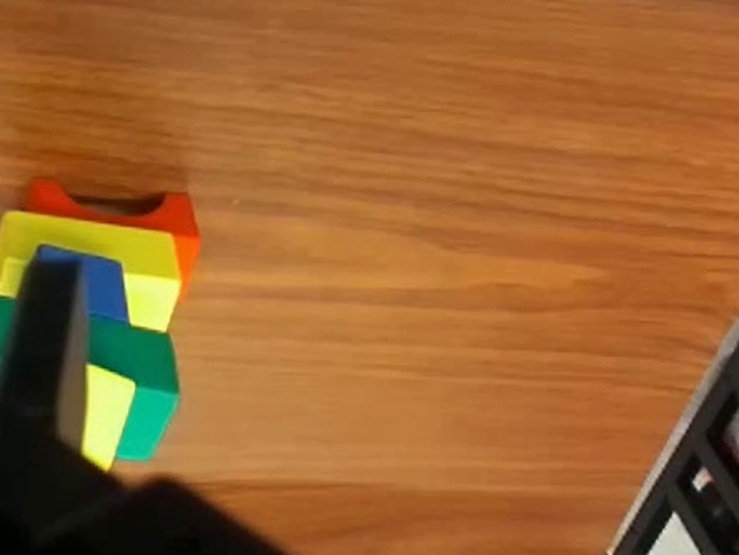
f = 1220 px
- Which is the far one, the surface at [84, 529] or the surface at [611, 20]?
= surface at [611, 20]
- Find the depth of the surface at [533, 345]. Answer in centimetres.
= 54.2
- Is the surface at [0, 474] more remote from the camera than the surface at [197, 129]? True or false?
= false
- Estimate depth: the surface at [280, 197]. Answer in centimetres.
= 46.0
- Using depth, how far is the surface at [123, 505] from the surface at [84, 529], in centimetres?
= 0.4
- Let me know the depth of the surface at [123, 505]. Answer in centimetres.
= 9.5
